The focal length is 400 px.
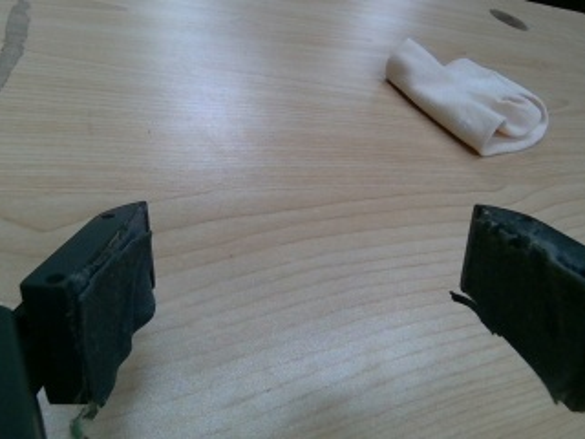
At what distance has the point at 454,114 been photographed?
0.237 meters

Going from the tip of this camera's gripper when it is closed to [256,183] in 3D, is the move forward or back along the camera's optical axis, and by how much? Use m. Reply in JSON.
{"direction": "forward", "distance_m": 0.050}

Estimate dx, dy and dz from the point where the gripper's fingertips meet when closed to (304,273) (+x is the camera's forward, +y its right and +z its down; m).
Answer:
(0.028, 0.001, 0.012)

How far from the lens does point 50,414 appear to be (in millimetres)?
81

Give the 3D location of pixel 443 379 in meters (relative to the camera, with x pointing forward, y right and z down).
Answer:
(0.132, 0.049, 0.052)

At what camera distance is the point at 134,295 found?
0.272 ft

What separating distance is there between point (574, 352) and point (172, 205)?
0.120 metres

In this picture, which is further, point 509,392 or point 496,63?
point 496,63

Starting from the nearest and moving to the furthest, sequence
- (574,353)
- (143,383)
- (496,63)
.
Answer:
(574,353) < (143,383) < (496,63)

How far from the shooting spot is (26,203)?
0.406ft

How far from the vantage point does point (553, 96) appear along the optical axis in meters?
0.343

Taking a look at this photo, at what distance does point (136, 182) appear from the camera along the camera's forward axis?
14.4 cm

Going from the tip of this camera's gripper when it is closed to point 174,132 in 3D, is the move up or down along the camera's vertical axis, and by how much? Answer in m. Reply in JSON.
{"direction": "up", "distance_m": 0.045}

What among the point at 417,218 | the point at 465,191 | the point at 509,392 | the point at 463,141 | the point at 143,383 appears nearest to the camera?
the point at 143,383

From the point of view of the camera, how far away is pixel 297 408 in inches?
4.36

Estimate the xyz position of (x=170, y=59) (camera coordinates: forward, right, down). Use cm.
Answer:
(20.4, -6.4, -8.4)

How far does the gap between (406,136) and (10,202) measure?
191 mm

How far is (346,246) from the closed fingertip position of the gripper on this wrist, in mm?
47

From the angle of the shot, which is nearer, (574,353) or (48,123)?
(574,353)

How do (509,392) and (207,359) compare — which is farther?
(509,392)

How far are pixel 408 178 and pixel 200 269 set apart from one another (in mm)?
118

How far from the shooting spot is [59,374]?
2.47 inches

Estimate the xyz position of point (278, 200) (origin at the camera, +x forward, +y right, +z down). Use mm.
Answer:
(162, -6, -8)

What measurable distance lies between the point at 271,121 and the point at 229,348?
0.118 meters

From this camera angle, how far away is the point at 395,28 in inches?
13.25

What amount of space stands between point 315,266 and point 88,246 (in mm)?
89

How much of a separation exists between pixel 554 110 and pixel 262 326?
0.318m
